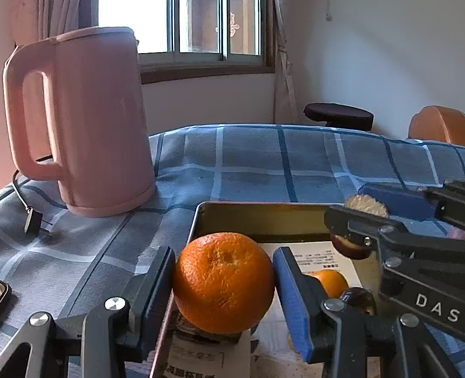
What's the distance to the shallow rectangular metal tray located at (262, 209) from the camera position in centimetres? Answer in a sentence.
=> The z-distance from the camera to the shallow rectangular metal tray located at (262, 209) is 25.0 cm.
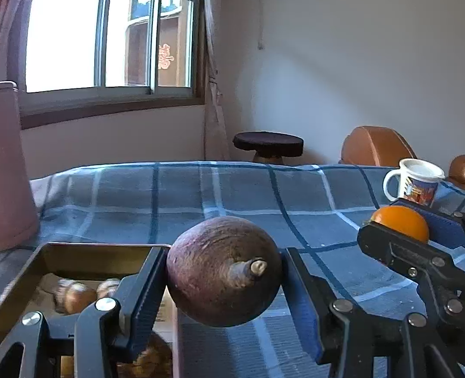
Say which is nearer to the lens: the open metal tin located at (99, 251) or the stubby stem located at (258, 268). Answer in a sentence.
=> Of the open metal tin located at (99, 251) and the stubby stem located at (258, 268), the one in front from the camera's view is the stubby stem.
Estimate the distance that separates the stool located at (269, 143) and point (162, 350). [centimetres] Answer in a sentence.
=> Measured point to point, the stool located at (269, 143) and point (162, 350) are 206.9 cm apart.
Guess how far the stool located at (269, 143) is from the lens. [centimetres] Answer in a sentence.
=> The image puts the stool located at (269, 143) at a depth of 213.4 cm.
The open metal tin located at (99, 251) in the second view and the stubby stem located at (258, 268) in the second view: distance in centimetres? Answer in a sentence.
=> A string stretched from the open metal tin located at (99, 251) in the second view to the stubby stem located at (258, 268) in the second view would measure 21.4 cm.
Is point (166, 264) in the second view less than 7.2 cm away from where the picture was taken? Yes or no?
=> No
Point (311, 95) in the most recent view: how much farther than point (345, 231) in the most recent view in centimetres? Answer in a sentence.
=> The depth of point (311, 95) in the most recent view exceeds that of point (345, 231) in the most recent view by 201.3 cm.
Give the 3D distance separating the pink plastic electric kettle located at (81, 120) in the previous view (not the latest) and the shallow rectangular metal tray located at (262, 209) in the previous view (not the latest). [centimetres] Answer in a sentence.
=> Between the pink plastic electric kettle located at (81, 120) in the previous view (not the latest) and the shallow rectangular metal tray located at (262, 209) in the previous view (not the latest), the distance is 22.0 cm.
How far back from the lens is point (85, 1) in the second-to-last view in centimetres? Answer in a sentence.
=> Along the camera's viewing axis, point (85, 1) in the second-to-last view is 73.9 cm out.
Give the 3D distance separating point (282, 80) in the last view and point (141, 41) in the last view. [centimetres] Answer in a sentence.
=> From point (282, 80) in the last view to point (141, 41) in the last view it is 141.7 cm.
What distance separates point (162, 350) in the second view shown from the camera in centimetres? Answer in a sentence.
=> From where the picture was taken, point (162, 350) in the second view shown is about 15.2 cm away.
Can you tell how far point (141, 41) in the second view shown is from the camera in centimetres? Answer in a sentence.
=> Seen from the camera, point (141, 41) in the second view shown lies at a depth of 162.2 cm.
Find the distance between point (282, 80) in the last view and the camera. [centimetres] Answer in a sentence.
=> The camera is separated from point (282, 80) in the last view by 244.2 cm.
